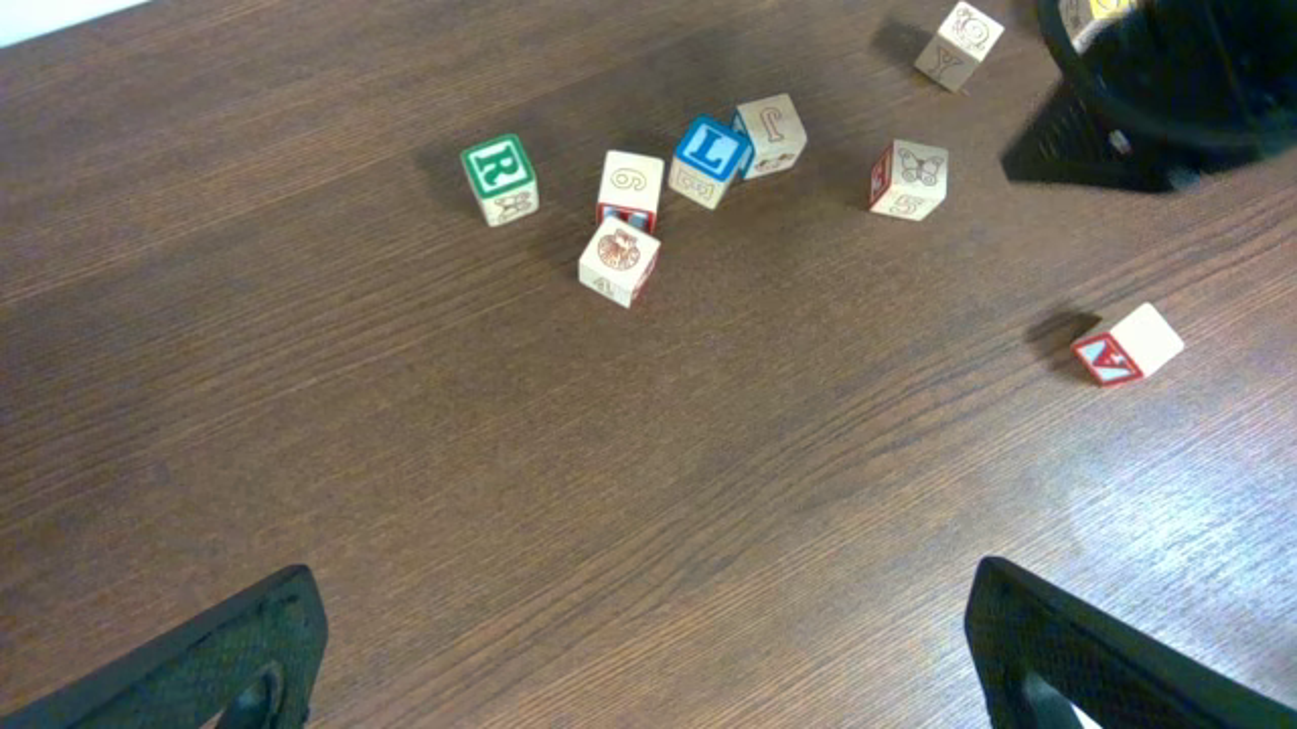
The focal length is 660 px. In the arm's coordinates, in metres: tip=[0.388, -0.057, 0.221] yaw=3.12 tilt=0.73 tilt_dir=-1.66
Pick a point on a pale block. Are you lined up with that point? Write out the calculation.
Pale block: at (619, 260)
Spot straight below the gripper: (616, 562)
Offset right in the image ≈ -0.003 m
Offset up in the image ≈ 0.143 m
Image right, in the arm's axes = (cos(yaw), sin(yaw)) = (cos(3.12), sin(3.12)) = (-1.000, 0.022)
Image up, in the arm's axes = (-sin(yaw), cos(yaw)) = (-0.022, -1.000)
Move = offset right · image right + offset up · image up = -0.003 · (-1.000, 0.022) + 0.143 · (-0.022, -1.000) = (0.000, -0.143) m
New position = tip + move = (0.388, -0.057) + (0.000, -0.143) = (0.388, -0.200) m
Length of the move = √(0.000² + (-0.143)²) = 0.143 m
Lined up (within 0.02 m)? 0.143 ≥ 0.02, so no
